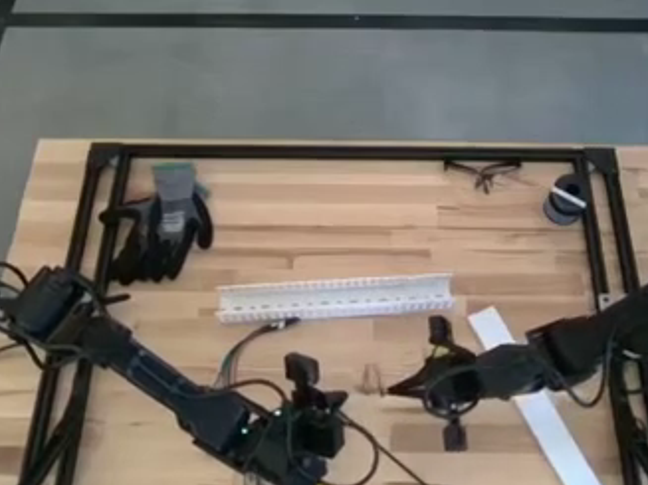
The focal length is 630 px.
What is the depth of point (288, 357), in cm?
88.2
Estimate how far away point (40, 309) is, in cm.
67.6
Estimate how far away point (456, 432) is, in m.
0.816
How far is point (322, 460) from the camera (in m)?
0.893
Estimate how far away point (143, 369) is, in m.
0.701
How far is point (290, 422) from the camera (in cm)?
84.0
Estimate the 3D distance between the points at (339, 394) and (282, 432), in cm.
12.9
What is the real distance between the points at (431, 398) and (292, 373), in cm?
19.3
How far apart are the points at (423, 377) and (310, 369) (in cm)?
15.5
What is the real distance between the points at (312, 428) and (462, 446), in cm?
19.7
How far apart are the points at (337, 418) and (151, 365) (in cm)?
26.5
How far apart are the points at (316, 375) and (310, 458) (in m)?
0.126
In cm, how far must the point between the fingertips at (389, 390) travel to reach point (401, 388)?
1.8
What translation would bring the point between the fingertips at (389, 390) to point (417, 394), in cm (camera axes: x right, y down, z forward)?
3.6, -0.1, -3.0
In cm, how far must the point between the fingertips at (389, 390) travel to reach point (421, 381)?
5.4
